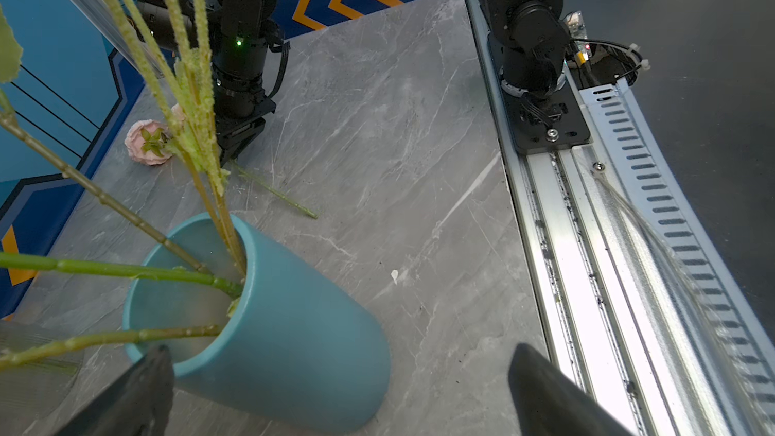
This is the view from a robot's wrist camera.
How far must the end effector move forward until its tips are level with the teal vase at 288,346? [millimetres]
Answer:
53
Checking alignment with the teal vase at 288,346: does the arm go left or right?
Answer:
left
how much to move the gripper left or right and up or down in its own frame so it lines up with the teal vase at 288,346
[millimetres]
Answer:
left by 25, then down by 61
